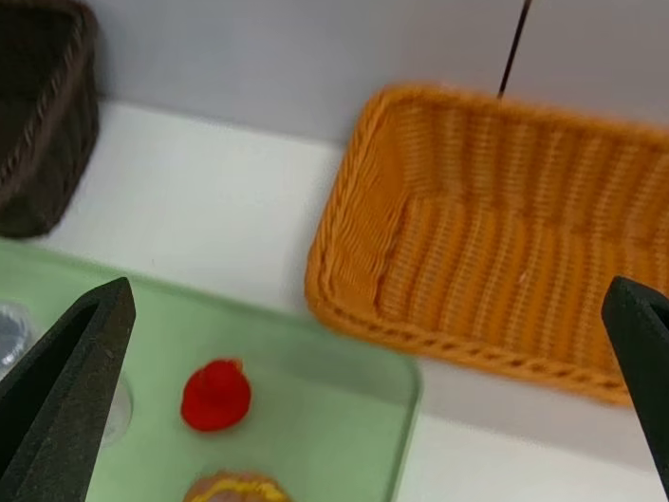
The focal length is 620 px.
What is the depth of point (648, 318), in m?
0.10
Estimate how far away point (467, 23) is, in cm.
38.3
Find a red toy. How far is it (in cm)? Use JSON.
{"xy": [217, 394], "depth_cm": 40.1}
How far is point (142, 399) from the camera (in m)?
0.43
